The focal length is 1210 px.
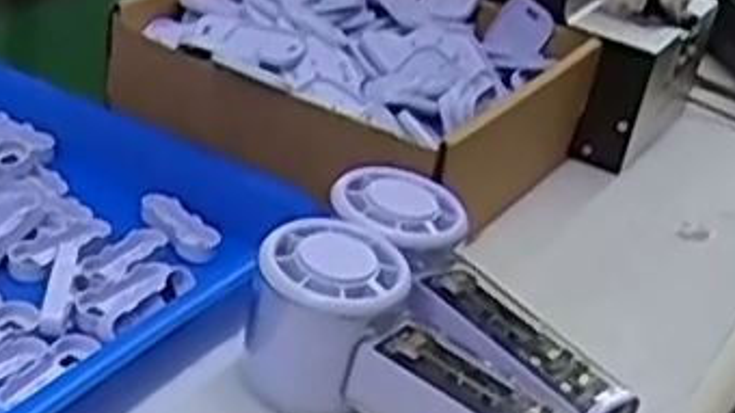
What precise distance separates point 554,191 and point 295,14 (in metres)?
0.183

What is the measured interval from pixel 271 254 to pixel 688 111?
432 millimetres

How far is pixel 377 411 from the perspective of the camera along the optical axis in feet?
1.482

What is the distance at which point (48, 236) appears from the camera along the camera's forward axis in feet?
1.718

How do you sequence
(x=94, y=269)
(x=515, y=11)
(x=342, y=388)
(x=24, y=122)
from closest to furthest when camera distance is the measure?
(x=342, y=388)
(x=94, y=269)
(x=24, y=122)
(x=515, y=11)

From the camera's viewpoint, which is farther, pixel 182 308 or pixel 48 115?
pixel 48 115

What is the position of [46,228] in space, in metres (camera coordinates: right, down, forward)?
(-0.141, 0.009, 0.528)

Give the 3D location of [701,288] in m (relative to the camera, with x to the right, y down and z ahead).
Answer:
(0.164, 0.041, 0.608)

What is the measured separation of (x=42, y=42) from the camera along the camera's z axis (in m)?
1.174

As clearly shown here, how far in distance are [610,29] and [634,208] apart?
4.34 inches

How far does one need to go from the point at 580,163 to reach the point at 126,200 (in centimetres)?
26.8

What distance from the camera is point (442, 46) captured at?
26.55 inches

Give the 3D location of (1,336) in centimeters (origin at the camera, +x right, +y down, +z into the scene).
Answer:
(-14.1, 5.0, 45.9)

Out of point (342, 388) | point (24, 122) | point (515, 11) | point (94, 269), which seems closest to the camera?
point (342, 388)

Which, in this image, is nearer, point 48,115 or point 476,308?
point 476,308

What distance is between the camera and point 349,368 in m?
0.454

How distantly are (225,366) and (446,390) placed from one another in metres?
0.093

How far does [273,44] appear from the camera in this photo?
0.599 meters

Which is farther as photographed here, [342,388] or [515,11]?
[515,11]

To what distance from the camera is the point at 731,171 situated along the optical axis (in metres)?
0.728

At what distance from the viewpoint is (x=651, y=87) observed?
70.9 cm

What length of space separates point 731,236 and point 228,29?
0.283 m

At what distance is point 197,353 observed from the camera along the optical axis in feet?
1.500
